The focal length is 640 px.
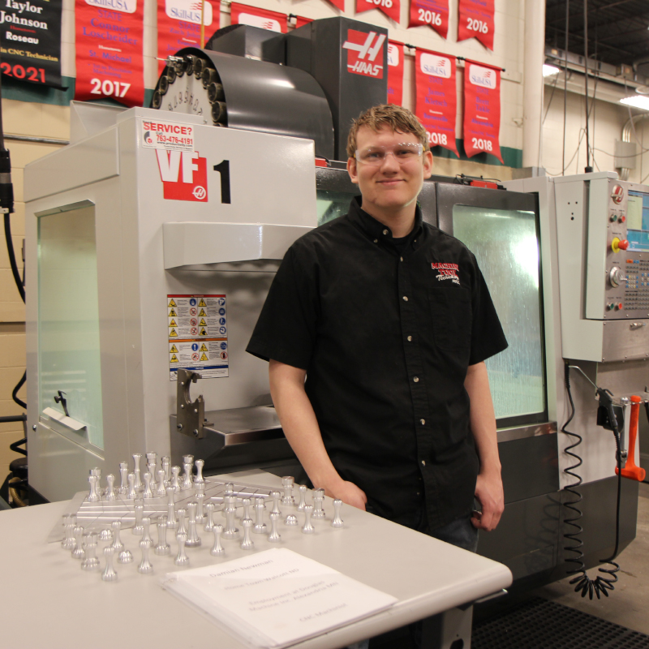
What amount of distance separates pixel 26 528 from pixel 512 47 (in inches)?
199

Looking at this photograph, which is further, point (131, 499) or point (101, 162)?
point (101, 162)

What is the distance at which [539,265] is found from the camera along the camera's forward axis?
251 centimetres

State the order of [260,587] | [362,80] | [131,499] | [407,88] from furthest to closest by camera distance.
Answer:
[407,88]
[362,80]
[131,499]
[260,587]

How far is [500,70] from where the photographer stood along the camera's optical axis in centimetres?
485

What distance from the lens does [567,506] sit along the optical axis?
249 cm

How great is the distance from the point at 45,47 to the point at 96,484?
8.55 feet

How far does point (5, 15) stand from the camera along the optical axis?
290cm

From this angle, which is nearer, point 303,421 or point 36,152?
point 303,421

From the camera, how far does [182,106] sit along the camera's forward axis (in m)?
1.96

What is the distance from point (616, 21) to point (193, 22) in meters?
5.70

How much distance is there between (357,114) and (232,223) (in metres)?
0.85

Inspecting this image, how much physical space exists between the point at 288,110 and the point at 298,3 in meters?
2.46

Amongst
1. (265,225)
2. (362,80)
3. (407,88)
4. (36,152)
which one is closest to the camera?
(265,225)

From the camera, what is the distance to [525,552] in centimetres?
236

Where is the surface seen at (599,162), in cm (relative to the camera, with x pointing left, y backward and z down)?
(-350, -812, -206)

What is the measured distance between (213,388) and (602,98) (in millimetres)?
7868

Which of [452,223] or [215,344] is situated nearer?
[215,344]

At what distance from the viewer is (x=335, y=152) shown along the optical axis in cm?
205

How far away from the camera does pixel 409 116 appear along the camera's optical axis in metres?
1.38

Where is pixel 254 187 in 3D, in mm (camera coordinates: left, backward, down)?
(172, -1559, -334)

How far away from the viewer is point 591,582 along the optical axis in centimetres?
257

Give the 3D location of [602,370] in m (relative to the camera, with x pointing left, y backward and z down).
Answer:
(-1.09, -2.50, 0.18)
